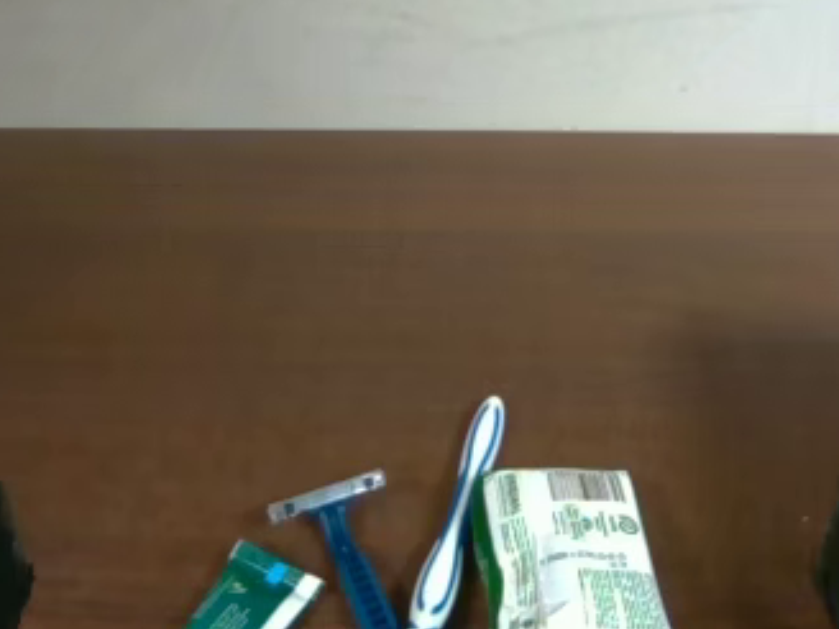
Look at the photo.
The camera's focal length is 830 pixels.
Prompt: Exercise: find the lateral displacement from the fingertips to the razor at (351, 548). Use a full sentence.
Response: The left/right gap between the gripper fingers and the razor at (351, 548) measures 2.8 centimetres to the left.

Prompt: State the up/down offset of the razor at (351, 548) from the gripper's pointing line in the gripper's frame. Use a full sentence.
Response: In the tool frame, the razor at (351, 548)'s up/down displacement from the approach line is 15.9 centimetres down.

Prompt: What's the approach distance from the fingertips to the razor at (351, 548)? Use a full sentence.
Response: The along-axis distance from the fingertips to the razor at (351, 548) works out to 14.2 centimetres.

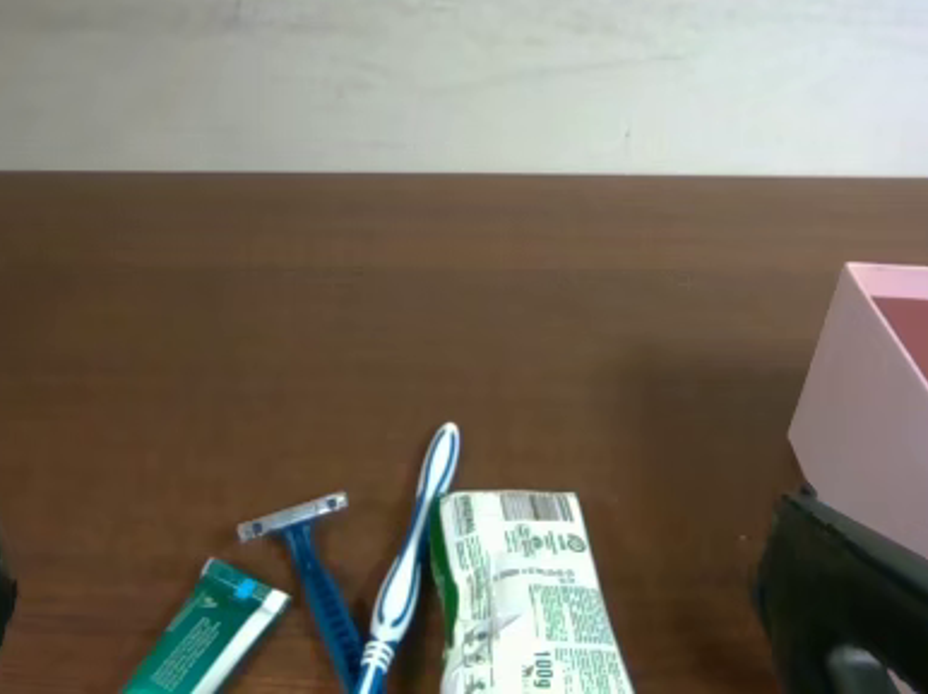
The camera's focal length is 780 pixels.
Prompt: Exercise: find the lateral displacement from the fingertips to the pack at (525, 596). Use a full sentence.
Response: The left/right gap between the gripper fingers and the pack at (525, 596) measures 4.4 centimetres to the right.

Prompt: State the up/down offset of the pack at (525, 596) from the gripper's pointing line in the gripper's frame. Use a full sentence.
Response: In the tool frame, the pack at (525, 596)'s up/down displacement from the approach line is 13.5 centimetres down.

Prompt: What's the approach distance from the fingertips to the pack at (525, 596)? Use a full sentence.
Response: The along-axis distance from the fingertips to the pack at (525, 596) works out to 10.7 centimetres.

